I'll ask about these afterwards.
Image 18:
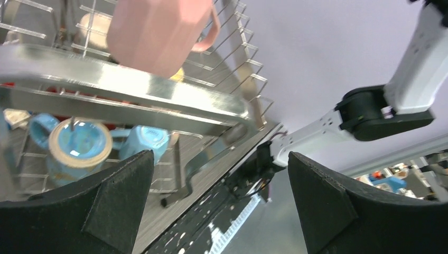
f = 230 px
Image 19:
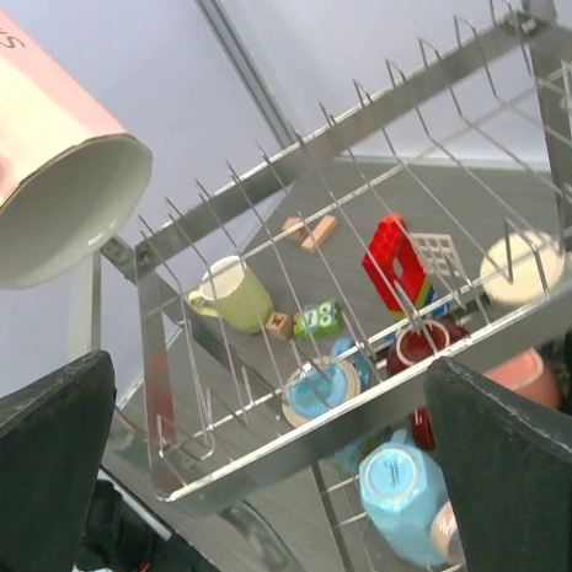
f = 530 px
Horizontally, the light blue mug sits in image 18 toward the left.
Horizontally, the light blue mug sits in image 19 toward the right.
